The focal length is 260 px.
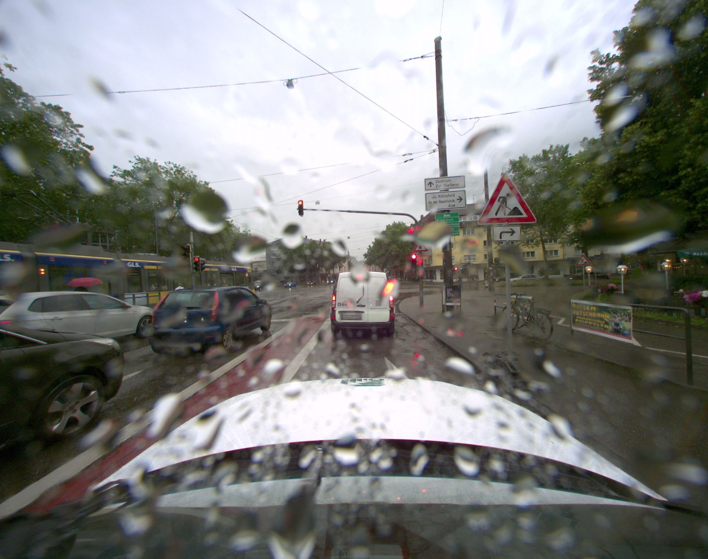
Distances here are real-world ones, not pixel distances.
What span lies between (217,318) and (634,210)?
21.9m

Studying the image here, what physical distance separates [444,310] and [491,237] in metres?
8.26

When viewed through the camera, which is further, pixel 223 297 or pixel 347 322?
pixel 347 322

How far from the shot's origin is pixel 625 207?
15.2 metres

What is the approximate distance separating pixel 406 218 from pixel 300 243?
70457 millimetres

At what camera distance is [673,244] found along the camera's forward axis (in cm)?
1939

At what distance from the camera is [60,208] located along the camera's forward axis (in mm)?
27869

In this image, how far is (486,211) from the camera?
383 centimetres

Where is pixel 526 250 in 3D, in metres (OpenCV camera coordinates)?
(33.05, -5.32, 52.33)

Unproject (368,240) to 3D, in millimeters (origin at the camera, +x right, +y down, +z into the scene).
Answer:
(264, -986, 6971)

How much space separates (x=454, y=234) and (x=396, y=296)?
5.85 m

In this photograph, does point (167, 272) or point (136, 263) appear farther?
point (167, 272)

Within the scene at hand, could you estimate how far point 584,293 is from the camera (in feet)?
52.7

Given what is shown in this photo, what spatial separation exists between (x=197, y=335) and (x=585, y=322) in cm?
781

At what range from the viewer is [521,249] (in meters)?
52.5

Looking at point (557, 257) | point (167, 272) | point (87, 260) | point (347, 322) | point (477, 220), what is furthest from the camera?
point (557, 257)

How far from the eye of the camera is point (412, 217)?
39.3 feet

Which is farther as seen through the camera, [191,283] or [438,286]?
[438,286]

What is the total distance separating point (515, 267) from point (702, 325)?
5344 cm

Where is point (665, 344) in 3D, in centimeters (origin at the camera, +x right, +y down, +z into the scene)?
(798, 170, 690)

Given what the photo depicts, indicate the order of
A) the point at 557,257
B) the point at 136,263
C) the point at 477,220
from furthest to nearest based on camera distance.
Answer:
the point at 557,257
the point at 136,263
the point at 477,220

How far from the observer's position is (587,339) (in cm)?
692

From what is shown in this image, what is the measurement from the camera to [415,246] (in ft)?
48.7
